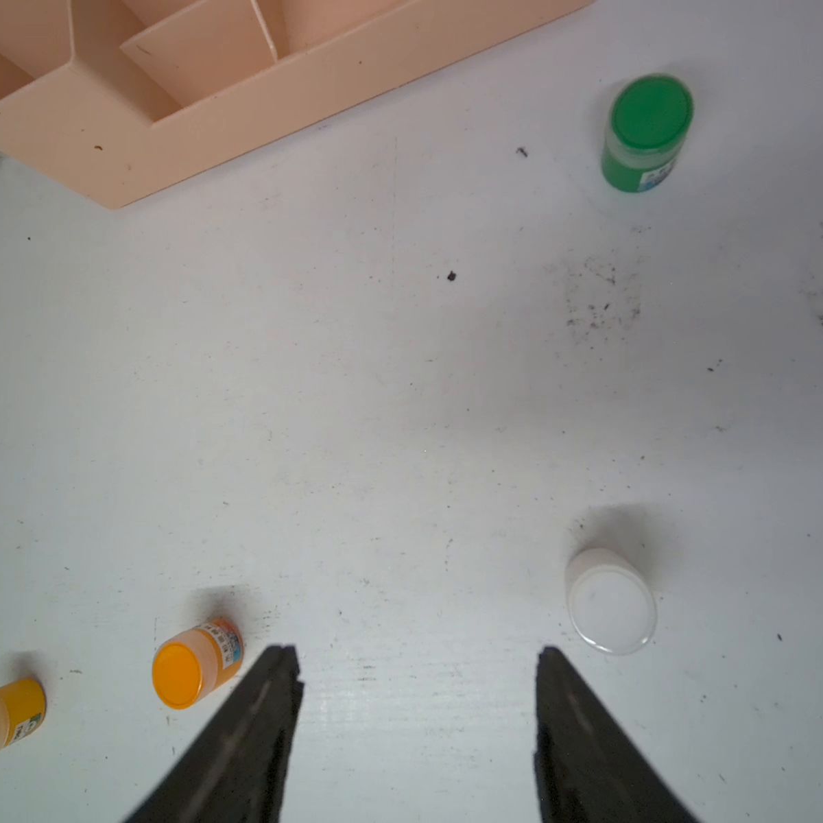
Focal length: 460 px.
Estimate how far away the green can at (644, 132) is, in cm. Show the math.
Physical size: about 3.2 cm
Edges: (608, 117), (680, 147)
Size in pixels = sqrt((680 - 608)^2 + (147 - 117)^2) = 78 px
Depth = focal length * physical size / size in pixels = 460 * 3.2 / 78 = 18.9 cm
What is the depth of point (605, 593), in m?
0.183
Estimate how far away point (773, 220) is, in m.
0.208
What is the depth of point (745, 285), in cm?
20.9
